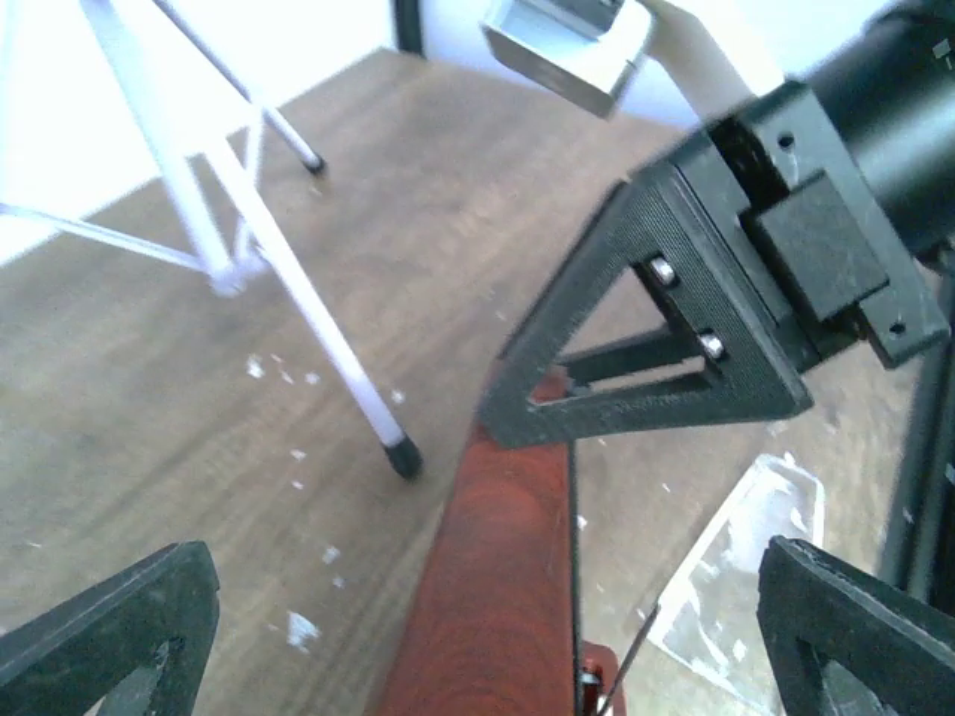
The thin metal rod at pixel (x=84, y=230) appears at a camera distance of 38.7 cm.
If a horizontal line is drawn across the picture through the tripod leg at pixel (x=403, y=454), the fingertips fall below it.
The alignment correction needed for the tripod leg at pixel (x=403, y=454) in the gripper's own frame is 5.0 cm left and 13.0 cm down.
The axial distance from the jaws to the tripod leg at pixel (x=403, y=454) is 23.1 cm.
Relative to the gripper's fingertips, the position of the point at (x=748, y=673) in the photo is lower.
